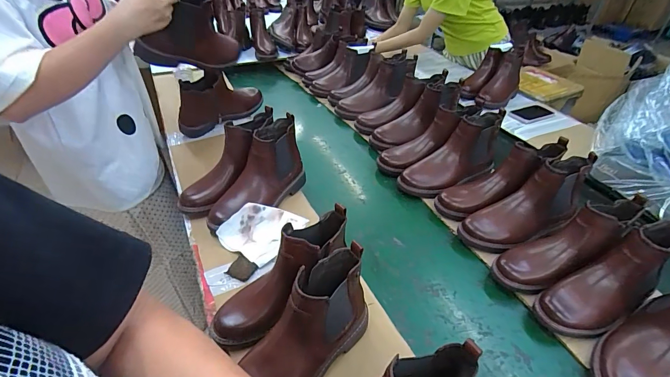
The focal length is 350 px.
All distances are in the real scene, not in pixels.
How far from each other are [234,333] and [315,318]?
14.9 centimetres

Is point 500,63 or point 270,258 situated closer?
point 270,258

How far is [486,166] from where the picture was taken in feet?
2.94

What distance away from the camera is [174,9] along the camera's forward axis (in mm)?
761

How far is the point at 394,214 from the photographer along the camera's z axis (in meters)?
0.80

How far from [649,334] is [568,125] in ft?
2.48

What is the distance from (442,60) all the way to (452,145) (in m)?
0.79

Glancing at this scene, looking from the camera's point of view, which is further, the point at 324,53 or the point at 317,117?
the point at 324,53

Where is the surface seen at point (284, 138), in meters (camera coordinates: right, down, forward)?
(-0.103, -0.102, 0.713)

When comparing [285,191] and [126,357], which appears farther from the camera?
[285,191]

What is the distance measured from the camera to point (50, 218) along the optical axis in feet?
0.84

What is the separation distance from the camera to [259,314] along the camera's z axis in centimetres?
51.3

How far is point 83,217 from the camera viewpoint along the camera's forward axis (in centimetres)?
28.3

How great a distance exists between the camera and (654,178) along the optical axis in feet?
2.61

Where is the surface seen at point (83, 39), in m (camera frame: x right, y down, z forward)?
(-0.450, -0.266, 0.623)

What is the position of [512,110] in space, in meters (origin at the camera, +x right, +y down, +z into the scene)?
(0.593, -0.262, 1.166)

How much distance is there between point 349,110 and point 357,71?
172 mm

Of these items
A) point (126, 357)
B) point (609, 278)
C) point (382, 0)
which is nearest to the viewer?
point (126, 357)

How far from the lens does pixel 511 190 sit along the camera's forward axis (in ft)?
2.50

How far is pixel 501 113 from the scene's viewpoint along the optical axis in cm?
84.5

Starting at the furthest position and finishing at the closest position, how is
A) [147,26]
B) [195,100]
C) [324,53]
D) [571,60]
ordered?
[571,60], [324,53], [195,100], [147,26]

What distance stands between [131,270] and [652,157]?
1041 mm

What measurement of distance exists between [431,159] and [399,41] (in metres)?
0.74
